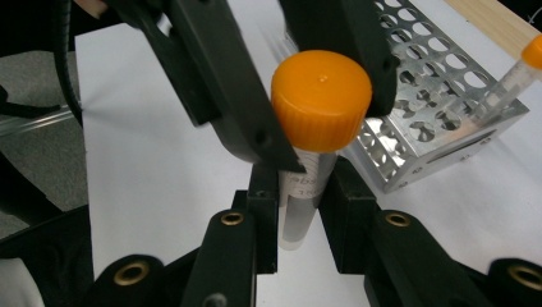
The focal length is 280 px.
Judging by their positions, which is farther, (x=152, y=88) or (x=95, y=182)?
(x=152, y=88)

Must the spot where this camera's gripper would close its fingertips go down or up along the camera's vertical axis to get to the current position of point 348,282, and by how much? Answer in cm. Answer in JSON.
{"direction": "down", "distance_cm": 9.7}

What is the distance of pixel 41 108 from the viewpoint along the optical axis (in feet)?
3.96

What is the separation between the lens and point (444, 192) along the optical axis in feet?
0.85

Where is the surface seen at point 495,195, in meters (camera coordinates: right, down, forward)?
(0.208, 0.037, 0.254)

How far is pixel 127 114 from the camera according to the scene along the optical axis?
0.33 m

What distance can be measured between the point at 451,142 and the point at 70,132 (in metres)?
1.40

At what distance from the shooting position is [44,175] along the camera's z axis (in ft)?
3.61

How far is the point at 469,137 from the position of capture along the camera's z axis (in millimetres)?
207

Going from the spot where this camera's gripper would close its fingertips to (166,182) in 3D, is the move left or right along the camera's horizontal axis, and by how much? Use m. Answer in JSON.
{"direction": "left", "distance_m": 0.114}

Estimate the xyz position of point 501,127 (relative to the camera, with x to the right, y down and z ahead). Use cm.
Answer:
(18.4, -2.2, 21.8)

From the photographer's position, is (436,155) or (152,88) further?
(152,88)

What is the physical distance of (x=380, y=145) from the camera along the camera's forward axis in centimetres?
23.9

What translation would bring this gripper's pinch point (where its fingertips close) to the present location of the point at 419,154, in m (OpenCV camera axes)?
(0.098, -0.008, 0.086)

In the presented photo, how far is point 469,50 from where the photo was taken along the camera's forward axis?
1.120 ft

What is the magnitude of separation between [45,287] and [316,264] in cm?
32.9

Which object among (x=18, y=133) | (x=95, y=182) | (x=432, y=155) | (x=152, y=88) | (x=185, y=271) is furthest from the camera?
(x=18, y=133)

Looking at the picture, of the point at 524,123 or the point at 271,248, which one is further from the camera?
the point at 524,123

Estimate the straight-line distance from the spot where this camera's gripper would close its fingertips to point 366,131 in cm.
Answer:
18.3

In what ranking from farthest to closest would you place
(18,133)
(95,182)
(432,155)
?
(18,133) → (95,182) → (432,155)

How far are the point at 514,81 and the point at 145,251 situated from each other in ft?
1.05

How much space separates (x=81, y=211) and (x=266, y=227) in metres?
0.51

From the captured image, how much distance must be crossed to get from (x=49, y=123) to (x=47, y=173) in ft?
0.84

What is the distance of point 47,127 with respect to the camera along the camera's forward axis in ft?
3.96

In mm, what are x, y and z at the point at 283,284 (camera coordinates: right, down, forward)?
(11, 108, 229)

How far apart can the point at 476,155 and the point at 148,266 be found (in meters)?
0.32

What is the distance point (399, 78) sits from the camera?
0.763ft
